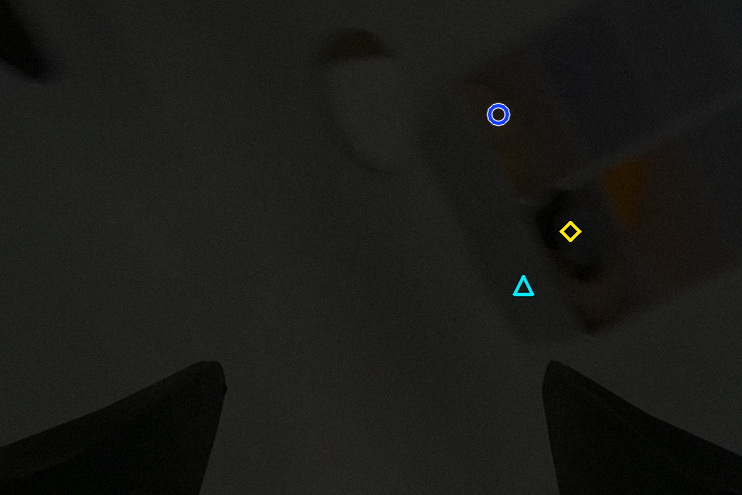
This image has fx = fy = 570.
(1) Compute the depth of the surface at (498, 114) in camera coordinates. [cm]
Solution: 36.2
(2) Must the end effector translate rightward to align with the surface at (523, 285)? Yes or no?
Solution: yes
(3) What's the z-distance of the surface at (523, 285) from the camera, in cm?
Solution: 38.5
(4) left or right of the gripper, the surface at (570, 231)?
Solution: right
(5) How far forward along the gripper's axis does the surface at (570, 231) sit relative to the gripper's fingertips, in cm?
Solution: 15.1
